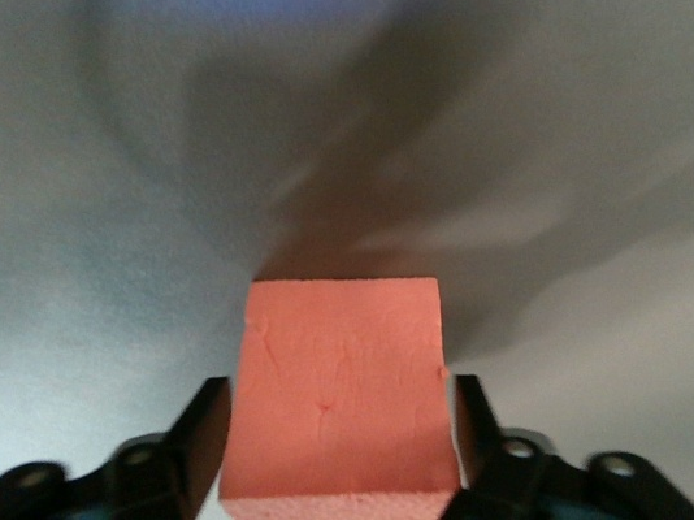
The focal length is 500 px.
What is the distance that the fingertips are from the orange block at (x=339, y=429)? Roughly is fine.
33 millimeters.
